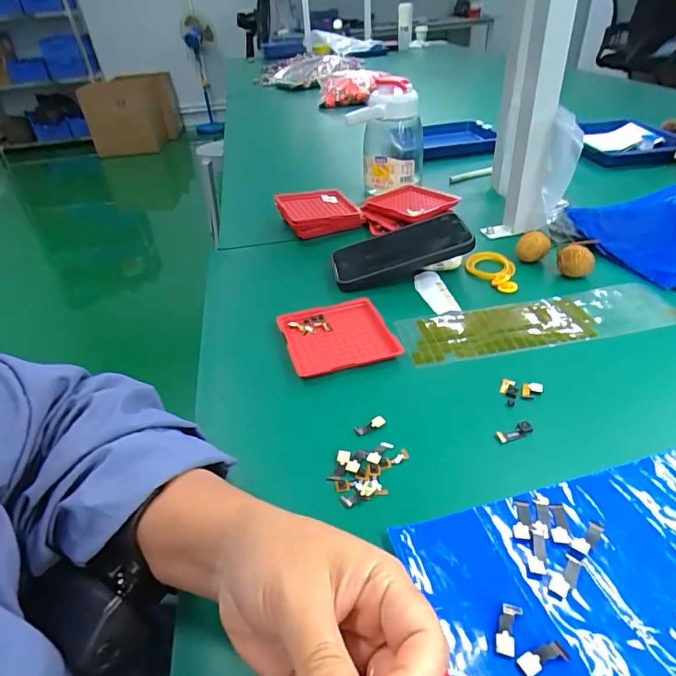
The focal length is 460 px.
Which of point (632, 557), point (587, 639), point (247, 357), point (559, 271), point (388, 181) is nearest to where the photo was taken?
point (587, 639)

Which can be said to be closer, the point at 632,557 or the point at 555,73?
the point at 632,557

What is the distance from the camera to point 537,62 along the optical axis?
49.7 centimetres

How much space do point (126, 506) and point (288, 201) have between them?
1.713 ft

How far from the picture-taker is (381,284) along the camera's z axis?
0.515 m

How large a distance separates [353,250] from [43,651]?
0.452 m

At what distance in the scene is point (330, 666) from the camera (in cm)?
14.9

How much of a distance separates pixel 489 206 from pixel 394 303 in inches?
11.10

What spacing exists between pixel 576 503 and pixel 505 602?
0.086 m

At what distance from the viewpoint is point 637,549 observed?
0.269m

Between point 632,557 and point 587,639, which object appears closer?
point 587,639

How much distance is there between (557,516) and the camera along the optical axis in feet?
0.943

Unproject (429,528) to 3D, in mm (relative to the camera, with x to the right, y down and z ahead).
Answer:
(57, 119, 287)

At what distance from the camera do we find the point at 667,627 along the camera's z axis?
23.6 centimetres

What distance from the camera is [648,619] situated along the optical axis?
24.0 centimetres

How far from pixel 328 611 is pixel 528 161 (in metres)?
0.538

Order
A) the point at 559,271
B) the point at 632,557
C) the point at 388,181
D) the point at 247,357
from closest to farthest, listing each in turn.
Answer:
the point at 632,557 → the point at 247,357 → the point at 559,271 → the point at 388,181

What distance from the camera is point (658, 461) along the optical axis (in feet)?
1.037

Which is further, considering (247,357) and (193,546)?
(247,357)

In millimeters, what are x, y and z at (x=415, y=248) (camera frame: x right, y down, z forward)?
(87, -100, 515)

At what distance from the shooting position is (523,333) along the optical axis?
0.455 metres

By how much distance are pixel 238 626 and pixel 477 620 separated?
0.414 ft

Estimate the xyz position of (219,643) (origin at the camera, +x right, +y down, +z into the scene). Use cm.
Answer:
(-6.2, 16.1, 24.3)
